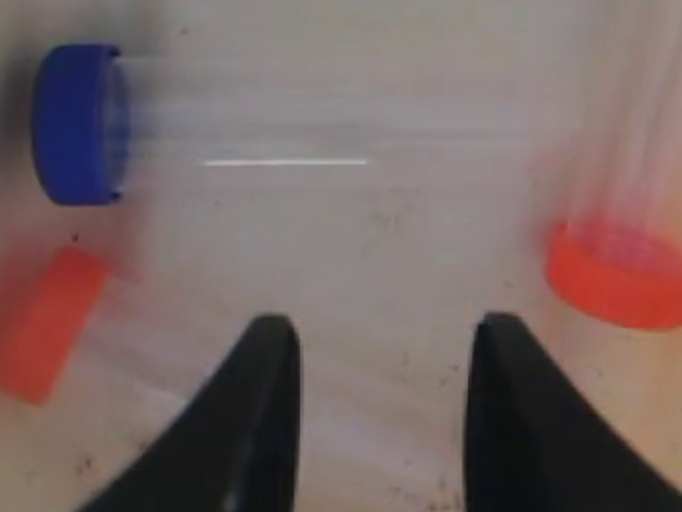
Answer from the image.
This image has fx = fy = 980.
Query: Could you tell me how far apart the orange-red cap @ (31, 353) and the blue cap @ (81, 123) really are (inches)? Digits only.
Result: 2.2
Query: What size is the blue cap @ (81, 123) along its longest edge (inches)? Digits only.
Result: 1.3
